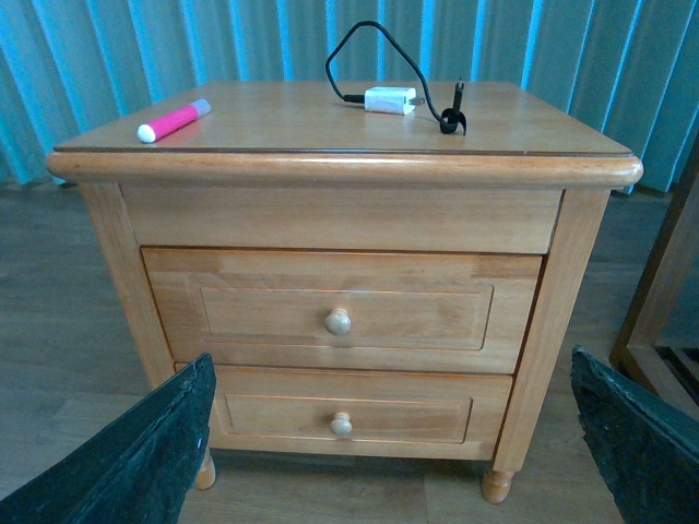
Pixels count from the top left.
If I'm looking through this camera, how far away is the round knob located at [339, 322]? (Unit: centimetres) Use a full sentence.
The z-distance from the camera to the round knob located at [339, 322] is 41.3 centimetres.
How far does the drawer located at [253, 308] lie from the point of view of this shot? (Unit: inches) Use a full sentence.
Relative to the camera, the drawer located at [253, 308] sits at a depth of 17.0 inches.
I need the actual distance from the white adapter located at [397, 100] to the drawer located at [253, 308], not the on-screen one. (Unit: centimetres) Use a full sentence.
The estimated distance from the drawer located at [253, 308] to the white adapter located at [397, 100] is 25.8 centimetres.
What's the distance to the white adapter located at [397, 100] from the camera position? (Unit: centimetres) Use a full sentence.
Looking through the camera, the white adapter located at [397, 100] is about 44.9 centimetres away.
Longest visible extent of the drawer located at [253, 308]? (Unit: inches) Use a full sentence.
At full length, the drawer located at [253, 308] measures close to 14.4 inches.
